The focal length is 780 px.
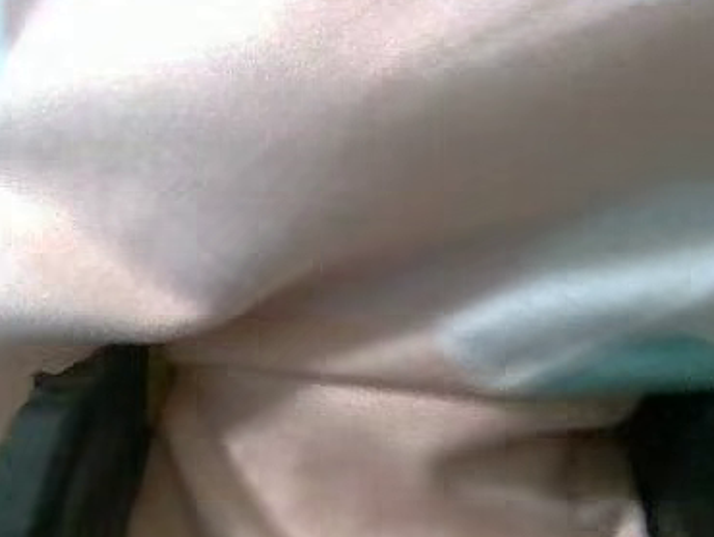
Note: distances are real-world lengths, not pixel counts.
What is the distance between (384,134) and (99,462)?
44 mm

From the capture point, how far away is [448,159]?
0.215 feet

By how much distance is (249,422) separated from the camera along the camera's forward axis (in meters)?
0.093

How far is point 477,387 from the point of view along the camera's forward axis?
83mm

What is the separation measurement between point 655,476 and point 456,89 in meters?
0.054

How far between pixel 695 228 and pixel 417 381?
3.1cm

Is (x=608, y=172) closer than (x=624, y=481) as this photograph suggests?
Yes

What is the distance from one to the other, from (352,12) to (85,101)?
0.028 meters

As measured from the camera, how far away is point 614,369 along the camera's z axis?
0.260ft

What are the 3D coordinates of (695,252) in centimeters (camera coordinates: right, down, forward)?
(3.0, -0.1, 7.2)

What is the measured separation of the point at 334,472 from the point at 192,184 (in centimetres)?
3.6

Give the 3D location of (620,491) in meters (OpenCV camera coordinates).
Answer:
(0.030, 0.026, 0.093)

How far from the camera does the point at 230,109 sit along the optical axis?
0.218ft

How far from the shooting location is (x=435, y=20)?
62 mm

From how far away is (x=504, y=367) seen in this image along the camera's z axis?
8.0 centimetres

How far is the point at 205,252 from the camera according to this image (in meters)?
0.077

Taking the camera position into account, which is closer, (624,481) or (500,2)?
(500,2)

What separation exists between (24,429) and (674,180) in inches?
2.54

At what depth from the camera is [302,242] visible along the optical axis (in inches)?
2.91

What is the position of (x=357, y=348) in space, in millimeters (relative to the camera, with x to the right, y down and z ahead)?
(0, 9, 86)

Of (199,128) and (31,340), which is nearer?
(199,128)
